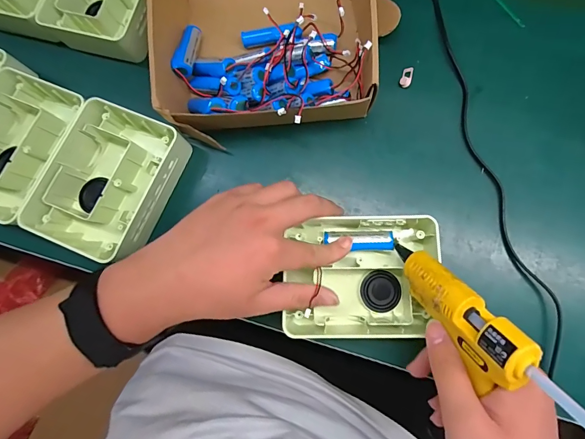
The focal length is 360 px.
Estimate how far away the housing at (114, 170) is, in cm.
38.0
